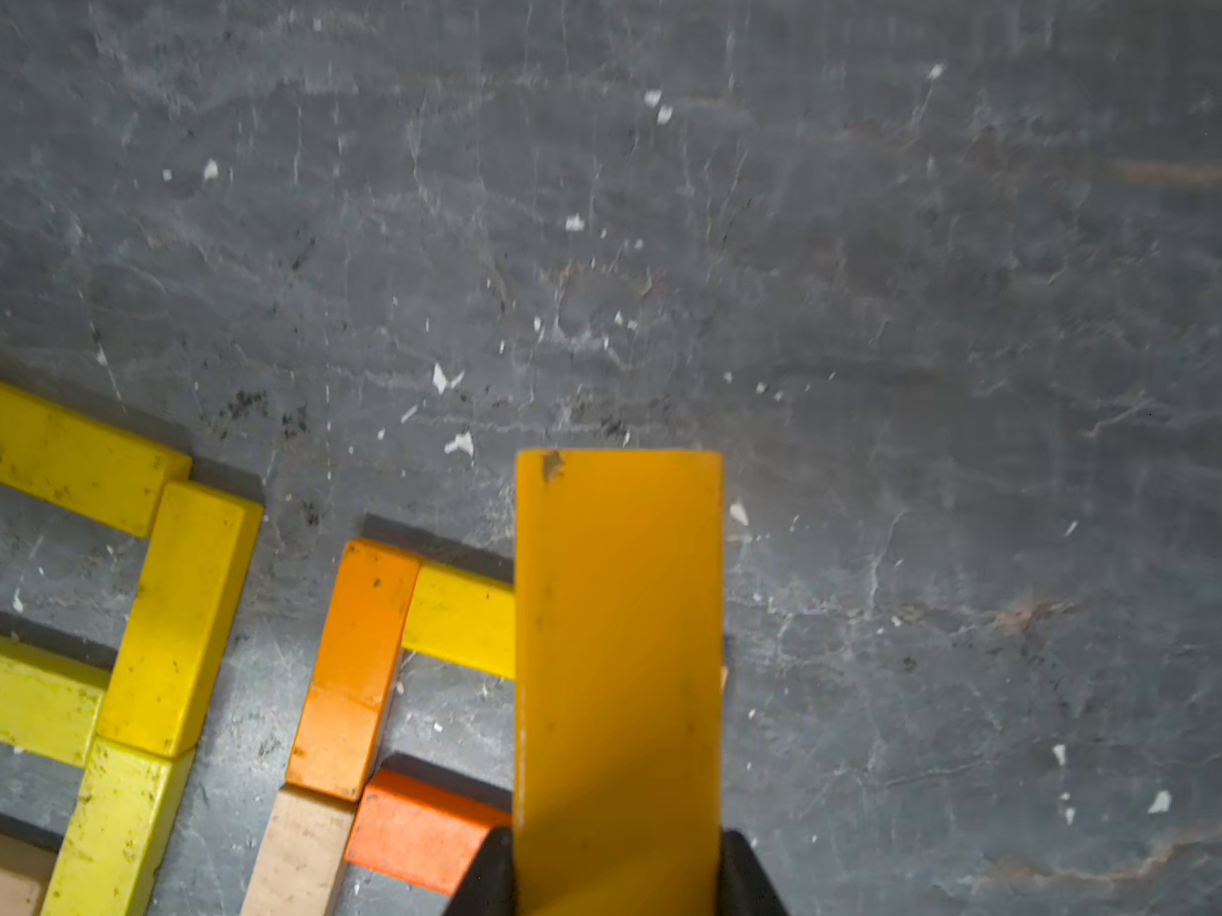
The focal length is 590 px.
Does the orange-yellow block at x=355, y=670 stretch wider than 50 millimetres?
no
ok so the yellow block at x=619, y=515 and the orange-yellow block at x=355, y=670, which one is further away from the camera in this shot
orange-yellow block
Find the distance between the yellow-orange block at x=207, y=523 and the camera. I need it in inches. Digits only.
8.4
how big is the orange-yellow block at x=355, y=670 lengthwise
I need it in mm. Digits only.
88
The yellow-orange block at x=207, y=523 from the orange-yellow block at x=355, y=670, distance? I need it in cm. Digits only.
7.2
